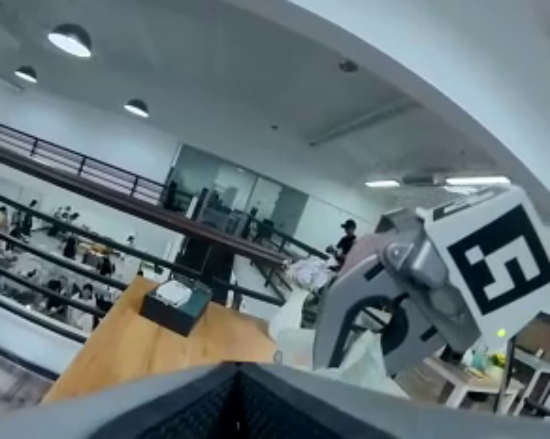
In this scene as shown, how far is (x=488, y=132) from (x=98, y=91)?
6757 mm

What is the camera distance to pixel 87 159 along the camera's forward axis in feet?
18.71

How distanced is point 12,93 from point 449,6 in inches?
325.10

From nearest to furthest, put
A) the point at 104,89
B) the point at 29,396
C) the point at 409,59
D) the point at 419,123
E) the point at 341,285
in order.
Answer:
the point at 341,285 → the point at 29,396 → the point at 409,59 → the point at 419,123 → the point at 104,89

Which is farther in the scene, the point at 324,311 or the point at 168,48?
the point at 168,48

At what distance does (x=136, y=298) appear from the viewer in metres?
0.79

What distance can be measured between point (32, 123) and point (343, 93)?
6.79 m

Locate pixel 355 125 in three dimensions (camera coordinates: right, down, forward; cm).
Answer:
(143.4, -167.0, 489.6)

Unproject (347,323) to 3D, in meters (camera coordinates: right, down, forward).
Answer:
(0.058, 0.082, 0.217)

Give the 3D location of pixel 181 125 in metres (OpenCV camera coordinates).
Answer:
(-2.003, -2.072, 5.820)

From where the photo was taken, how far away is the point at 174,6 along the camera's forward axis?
10.337 ft

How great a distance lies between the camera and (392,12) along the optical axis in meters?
1.36

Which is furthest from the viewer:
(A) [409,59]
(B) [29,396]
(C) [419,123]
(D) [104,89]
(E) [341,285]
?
(D) [104,89]

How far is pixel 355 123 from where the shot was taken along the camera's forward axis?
4880 mm

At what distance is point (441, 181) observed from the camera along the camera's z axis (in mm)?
4487

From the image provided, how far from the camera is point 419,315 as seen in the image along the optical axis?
20.6 centimetres

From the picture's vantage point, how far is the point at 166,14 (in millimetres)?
3328

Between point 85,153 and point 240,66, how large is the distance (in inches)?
163.49

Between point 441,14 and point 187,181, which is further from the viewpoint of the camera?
point 187,181

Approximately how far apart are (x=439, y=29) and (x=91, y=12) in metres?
4.73

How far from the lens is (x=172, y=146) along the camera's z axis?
6207 millimetres

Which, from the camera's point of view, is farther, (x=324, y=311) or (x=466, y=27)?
(x=466, y=27)

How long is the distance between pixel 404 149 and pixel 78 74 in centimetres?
699.4
